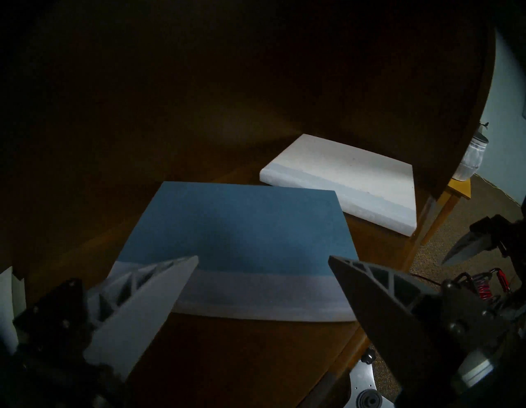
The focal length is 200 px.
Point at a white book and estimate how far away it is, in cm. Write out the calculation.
Location: (373, 184)
Endpoints: (281, 152), (415, 202)
Size in pixels = √((415 − 281)² + (202 − 152)²) = 143 px
True size ≈ 23.6 cm
Depth = focal length × true size ÷ size in pixels = 200 × 23.6 ÷ 143 = 33.0 cm
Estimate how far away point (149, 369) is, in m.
0.137
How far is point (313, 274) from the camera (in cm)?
18.0
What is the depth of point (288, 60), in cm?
31.6
